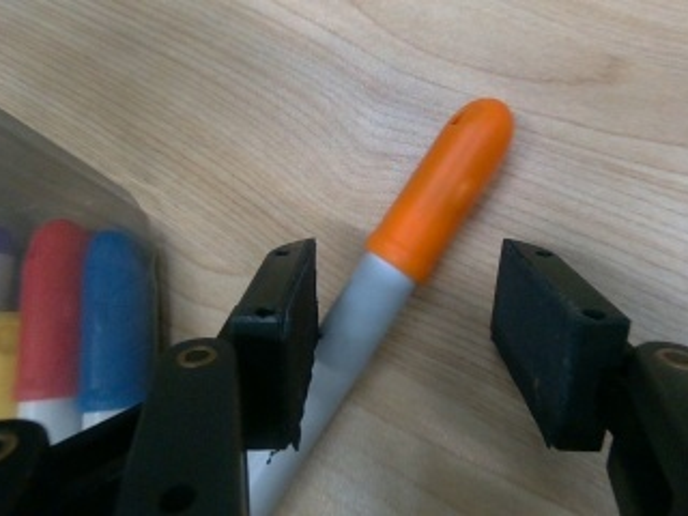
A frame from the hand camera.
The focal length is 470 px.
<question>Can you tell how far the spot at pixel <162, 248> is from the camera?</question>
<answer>142 mm.</answer>
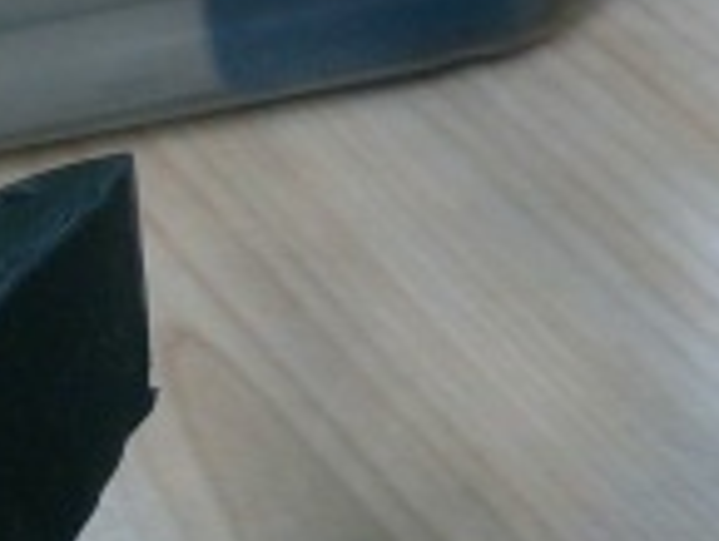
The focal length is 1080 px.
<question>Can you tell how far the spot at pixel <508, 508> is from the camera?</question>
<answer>131 mm.</answer>
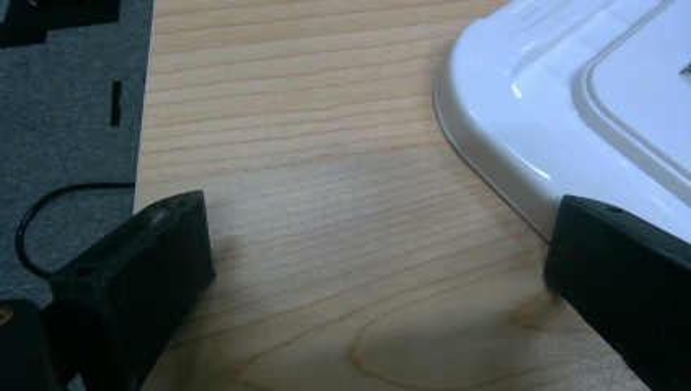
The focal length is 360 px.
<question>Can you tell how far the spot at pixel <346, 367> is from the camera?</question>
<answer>89 mm.</answer>
